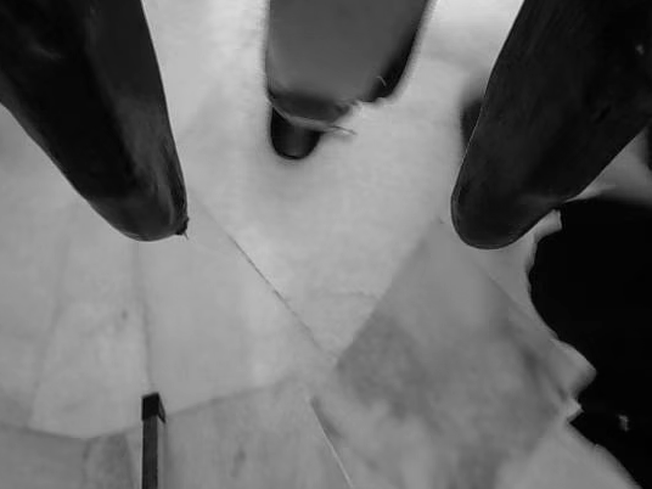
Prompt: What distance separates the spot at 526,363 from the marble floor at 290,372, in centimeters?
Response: 30.1

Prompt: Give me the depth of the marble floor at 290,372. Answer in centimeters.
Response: 62.3

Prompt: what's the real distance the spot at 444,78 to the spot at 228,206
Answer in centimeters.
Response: 31.9

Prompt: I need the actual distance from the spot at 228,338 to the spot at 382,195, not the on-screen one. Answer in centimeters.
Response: 26.8

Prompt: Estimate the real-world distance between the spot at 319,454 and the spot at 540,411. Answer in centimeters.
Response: 28.9

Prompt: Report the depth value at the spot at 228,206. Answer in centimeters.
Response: 62.8

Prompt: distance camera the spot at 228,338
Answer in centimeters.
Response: 62.1

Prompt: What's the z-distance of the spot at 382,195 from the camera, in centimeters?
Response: 63.5

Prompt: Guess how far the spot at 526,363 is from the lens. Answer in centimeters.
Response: 63.3

